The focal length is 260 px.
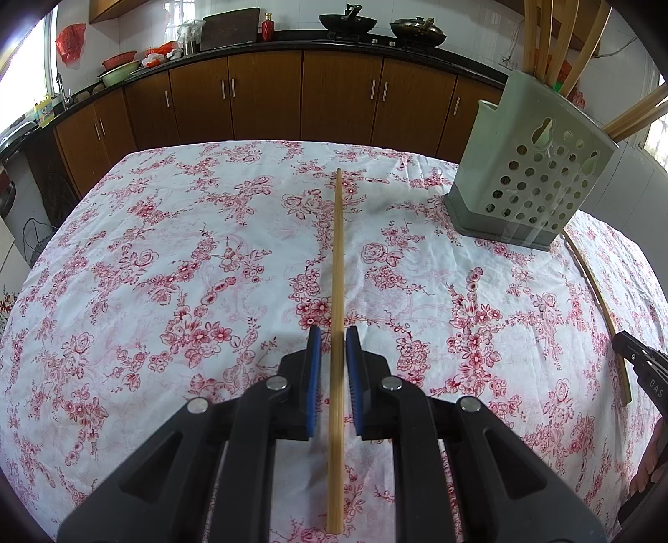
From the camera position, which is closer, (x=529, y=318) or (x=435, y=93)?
(x=529, y=318)

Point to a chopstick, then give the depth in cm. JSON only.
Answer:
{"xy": [337, 267], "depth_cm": 15.6}

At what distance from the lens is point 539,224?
0.176m

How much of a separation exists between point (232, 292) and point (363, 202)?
12.7cm

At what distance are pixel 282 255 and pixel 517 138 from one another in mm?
180

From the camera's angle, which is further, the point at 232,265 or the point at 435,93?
the point at 435,93

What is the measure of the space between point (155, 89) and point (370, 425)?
1700 millimetres

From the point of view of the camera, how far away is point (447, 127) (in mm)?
1093

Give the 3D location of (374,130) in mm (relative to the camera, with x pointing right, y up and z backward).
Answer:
(217, 731, -1164)

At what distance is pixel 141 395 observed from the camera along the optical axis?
9.5cm

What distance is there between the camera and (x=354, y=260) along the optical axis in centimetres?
16.6

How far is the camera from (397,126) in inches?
44.60

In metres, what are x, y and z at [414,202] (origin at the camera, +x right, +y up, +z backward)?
(0.073, 0.063, -0.215)

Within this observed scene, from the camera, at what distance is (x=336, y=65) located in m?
0.906

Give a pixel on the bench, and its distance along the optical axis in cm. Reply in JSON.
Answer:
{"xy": [166, 259], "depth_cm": 15.3}

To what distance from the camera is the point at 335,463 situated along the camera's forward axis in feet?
0.291

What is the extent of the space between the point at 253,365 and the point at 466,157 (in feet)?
0.712

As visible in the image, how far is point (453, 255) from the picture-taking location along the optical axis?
177 millimetres

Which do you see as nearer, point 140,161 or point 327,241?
point 327,241
